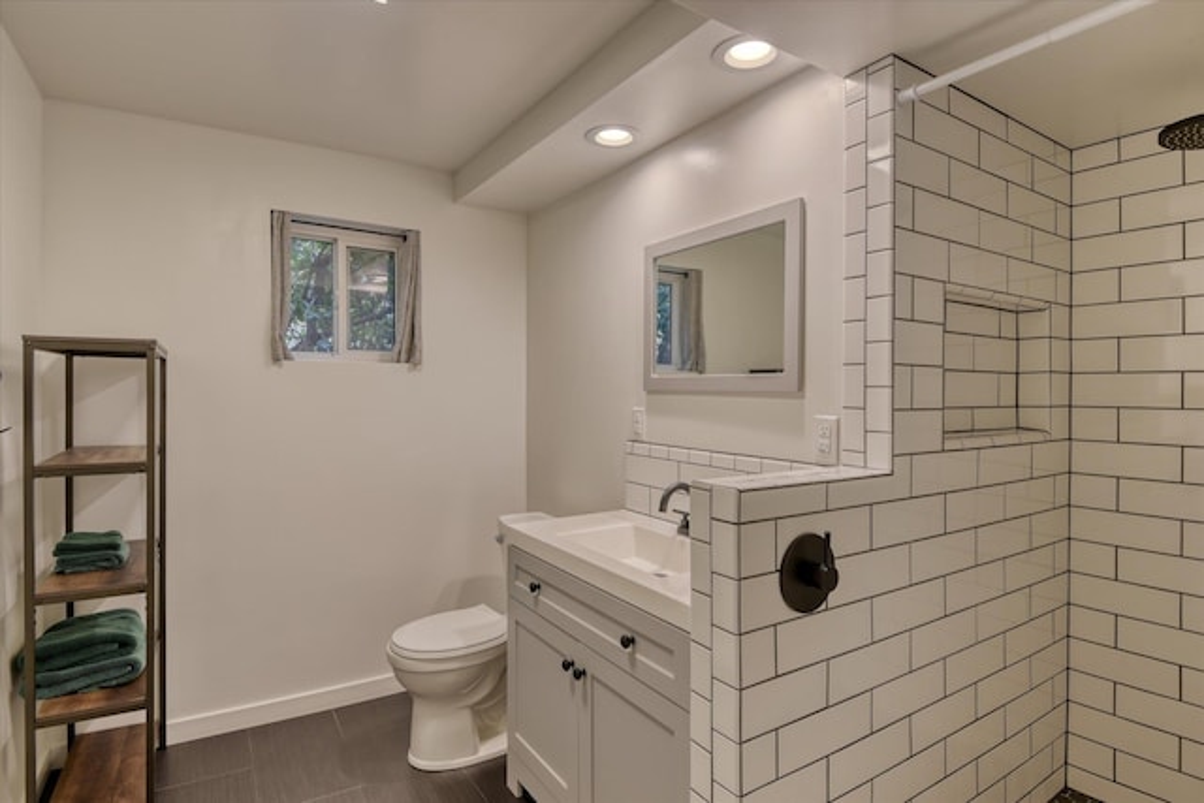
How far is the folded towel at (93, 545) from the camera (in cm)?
213.1
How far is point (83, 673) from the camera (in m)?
2.04
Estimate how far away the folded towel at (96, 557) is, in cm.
212.1
